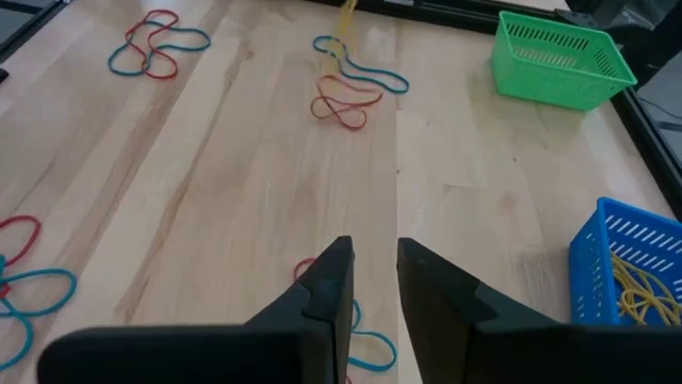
* **the blue basket at (x=623, y=229) distance along gripper axis:** 168 mm.
* **the green basket at (x=552, y=74) horizontal side vs hand:** Right.
* **the blue basket at (x=623, y=229) L-R distance from jaws:** Right: 230 mm.
* **the green basket at (x=552, y=74) depth value:** 402 mm.
* **Image up/down needed from the gripper axis for the green basket at (x=552, y=74):** Up.
